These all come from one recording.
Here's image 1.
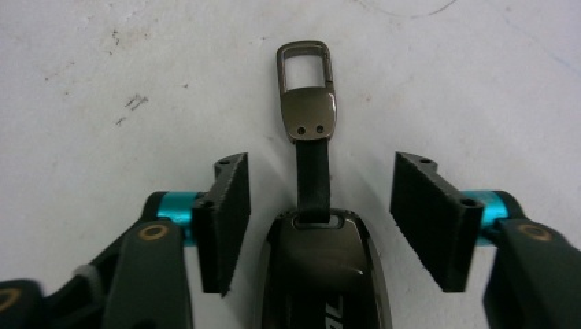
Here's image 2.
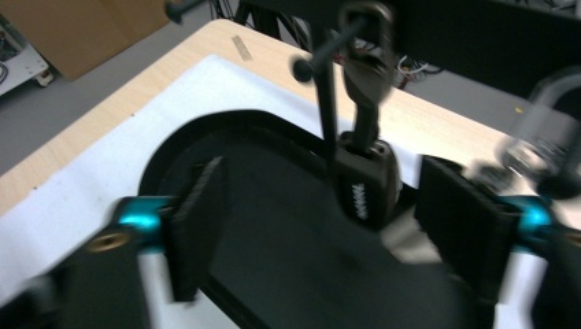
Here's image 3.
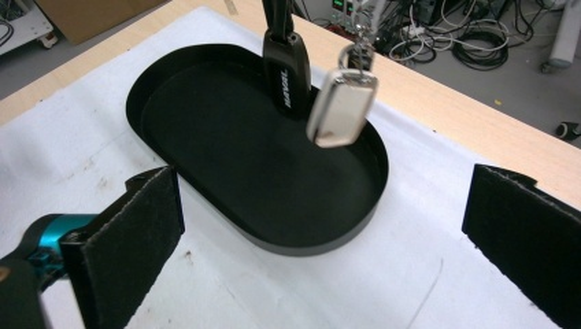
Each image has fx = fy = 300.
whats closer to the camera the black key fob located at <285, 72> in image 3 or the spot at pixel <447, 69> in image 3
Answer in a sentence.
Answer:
That's the black key fob located at <285, 72> in image 3.
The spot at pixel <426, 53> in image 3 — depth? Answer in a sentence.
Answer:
That's 125.2 cm.
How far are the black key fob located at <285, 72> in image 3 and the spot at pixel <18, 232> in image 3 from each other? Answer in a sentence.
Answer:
It comes to 29.3 cm.
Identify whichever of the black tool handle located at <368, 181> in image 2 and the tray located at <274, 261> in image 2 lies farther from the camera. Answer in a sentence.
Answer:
The tray sits farther back.
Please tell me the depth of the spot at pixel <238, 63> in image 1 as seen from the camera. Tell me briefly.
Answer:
Depth: 12.3 cm.
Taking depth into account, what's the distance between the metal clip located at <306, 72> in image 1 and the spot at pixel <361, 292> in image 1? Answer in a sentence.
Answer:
My estimate is 8.3 cm.
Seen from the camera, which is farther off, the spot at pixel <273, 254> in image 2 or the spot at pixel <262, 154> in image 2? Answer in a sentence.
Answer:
The spot at pixel <262, 154> in image 2 lies farther out.
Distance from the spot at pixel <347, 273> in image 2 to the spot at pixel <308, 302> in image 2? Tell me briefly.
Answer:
Best guess: 3.6 cm.
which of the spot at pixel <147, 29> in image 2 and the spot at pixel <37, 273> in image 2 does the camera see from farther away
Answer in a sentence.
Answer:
The more distant is the spot at pixel <147, 29> in image 2.
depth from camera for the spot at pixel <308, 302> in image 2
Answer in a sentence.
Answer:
I'd say 22.0 cm.
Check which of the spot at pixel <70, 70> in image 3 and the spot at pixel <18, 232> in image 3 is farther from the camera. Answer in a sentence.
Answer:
The farther one is the spot at pixel <70, 70> in image 3.
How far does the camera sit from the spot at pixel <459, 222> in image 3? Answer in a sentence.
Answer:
I'd estimate 24.9 cm.
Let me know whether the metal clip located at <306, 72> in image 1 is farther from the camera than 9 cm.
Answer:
yes
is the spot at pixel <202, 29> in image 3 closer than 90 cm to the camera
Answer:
yes
